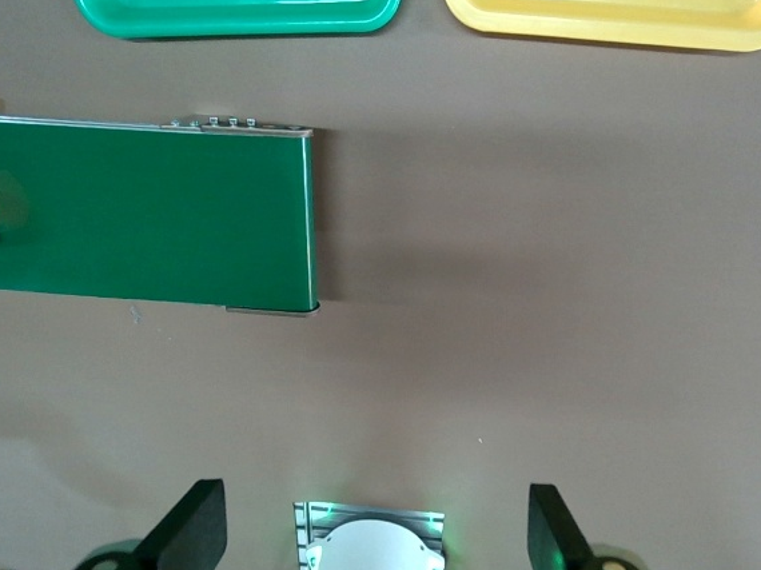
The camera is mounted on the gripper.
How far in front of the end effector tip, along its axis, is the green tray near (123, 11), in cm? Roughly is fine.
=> 28 centimeters
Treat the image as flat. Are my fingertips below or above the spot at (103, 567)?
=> above
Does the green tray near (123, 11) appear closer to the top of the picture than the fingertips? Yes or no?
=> yes
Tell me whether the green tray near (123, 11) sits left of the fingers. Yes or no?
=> yes
